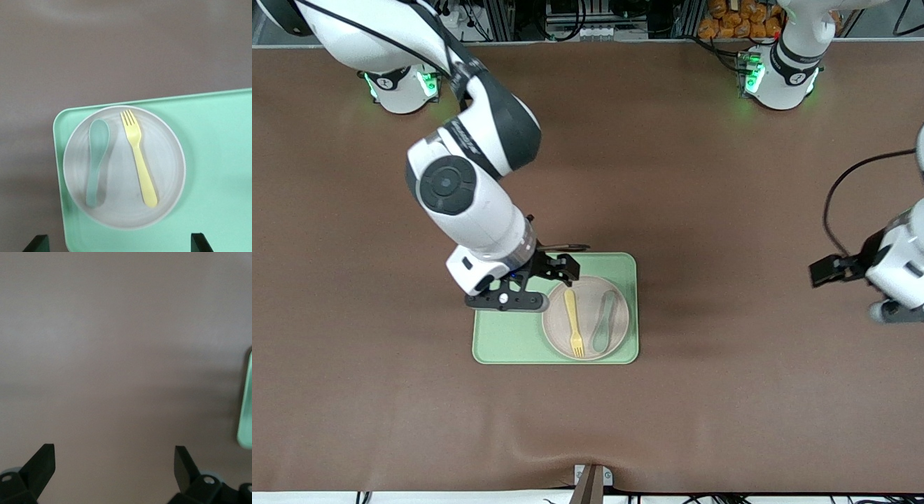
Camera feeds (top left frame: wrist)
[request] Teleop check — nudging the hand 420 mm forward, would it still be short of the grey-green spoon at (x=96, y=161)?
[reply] no
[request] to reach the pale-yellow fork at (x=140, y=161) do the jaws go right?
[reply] yes
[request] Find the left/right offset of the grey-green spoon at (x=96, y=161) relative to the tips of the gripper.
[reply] From here, 52 mm left.
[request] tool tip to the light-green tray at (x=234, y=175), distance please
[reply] I'd put it at 266 mm.
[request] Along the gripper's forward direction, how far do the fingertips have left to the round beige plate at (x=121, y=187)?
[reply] Around 243 mm forward.
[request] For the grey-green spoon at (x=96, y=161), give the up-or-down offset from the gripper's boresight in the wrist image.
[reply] Move 14 mm up.
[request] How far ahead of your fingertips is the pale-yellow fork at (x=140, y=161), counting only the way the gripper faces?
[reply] I'd say 230 mm.
